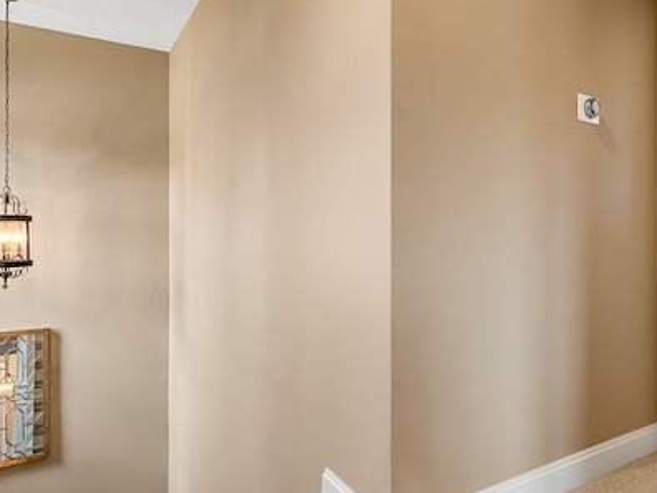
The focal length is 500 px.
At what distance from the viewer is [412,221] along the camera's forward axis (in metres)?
1.49

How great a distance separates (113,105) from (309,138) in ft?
10.1

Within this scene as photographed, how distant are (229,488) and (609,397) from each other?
7.05ft

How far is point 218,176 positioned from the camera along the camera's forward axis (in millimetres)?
3152

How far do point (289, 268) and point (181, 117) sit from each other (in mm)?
2487

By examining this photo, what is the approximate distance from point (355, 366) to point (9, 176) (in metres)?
3.65

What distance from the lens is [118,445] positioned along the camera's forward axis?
4.42m

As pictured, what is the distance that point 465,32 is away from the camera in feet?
5.27

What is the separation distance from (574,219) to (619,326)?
0.54 meters

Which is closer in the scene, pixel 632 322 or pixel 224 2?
pixel 632 322

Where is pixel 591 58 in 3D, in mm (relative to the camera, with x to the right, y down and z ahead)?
(1061, -754, 1947)

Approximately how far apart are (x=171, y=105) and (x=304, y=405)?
3338 millimetres

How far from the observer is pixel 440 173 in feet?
5.09

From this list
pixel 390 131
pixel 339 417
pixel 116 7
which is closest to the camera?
pixel 390 131

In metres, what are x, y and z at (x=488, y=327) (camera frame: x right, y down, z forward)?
(0.55, 0.28, 1.66)

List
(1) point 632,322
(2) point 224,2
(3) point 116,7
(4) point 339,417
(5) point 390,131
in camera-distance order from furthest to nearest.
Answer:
1. (3) point 116,7
2. (2) point 224,2
3. (1) point 632,322
4. (4) point 339,417
5. (5) point 390,131

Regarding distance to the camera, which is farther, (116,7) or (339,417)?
(116,7)

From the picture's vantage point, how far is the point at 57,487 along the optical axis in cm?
421

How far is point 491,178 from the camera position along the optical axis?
166cm

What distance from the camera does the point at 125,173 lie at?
4417 millimetres

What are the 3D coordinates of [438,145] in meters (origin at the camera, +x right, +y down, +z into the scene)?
(0.35, -0.32, 1.55)

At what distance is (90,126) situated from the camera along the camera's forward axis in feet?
14.1

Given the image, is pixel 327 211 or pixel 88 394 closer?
pixel 327 211
